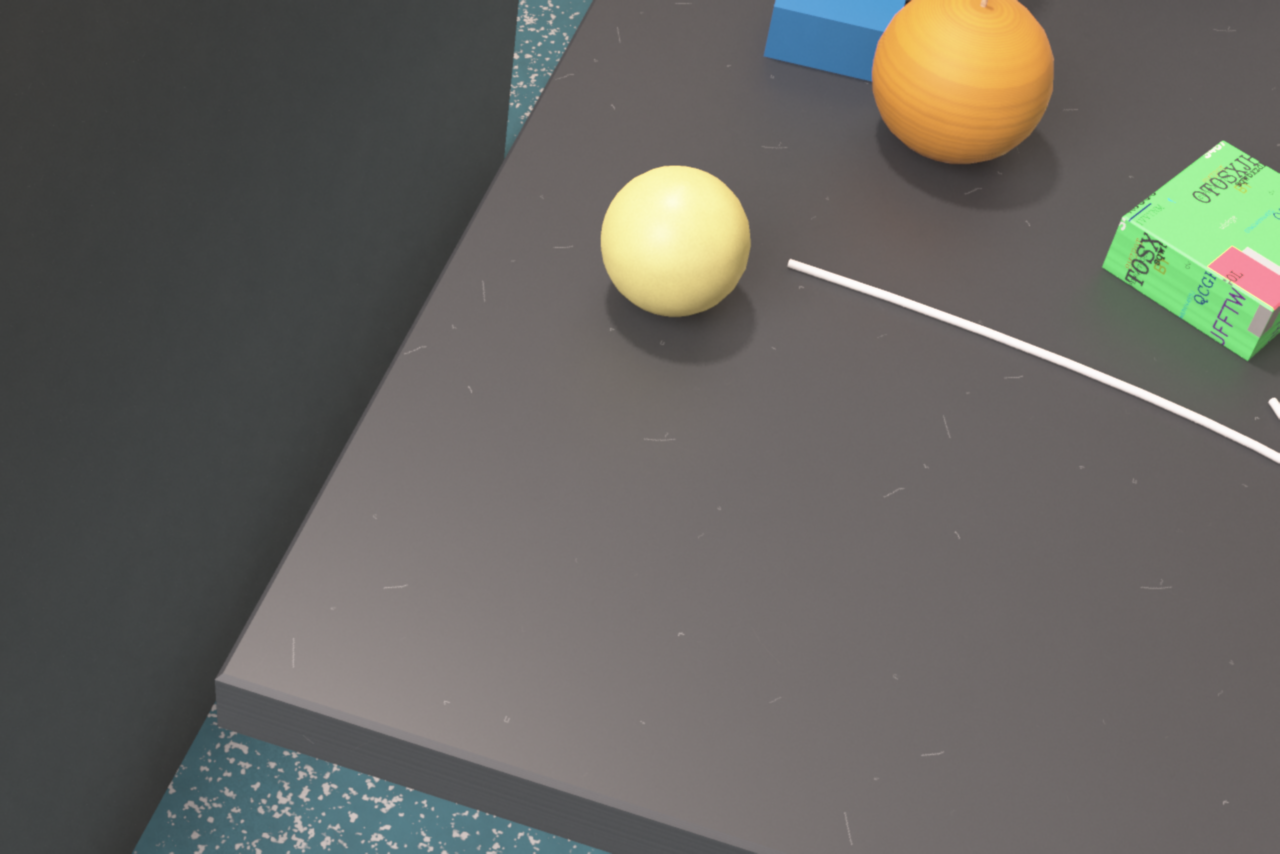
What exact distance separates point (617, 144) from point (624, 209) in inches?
4.20

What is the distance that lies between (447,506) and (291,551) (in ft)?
0.184

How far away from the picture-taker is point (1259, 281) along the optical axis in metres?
0.753

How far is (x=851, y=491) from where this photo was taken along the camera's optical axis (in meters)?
0.688

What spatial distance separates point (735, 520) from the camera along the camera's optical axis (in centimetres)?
67.2

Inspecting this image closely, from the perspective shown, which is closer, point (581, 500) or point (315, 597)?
point (315, 597)

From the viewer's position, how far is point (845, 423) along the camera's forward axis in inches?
28.00

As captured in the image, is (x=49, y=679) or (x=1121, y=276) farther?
(x=49, y=679)

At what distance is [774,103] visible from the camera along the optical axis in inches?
33.08

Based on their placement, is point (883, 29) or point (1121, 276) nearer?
point (1121, 276)

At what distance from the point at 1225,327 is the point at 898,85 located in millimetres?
165

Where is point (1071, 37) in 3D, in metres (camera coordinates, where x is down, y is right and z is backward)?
(-0.184, 0.204, -0.905)

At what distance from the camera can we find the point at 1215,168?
2.624 feet

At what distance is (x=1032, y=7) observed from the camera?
3.012ft

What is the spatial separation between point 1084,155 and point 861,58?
0.352 ft

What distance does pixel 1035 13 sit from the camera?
915 millimetres

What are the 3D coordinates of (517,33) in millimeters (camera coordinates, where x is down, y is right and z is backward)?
(-423, -132, -2058)
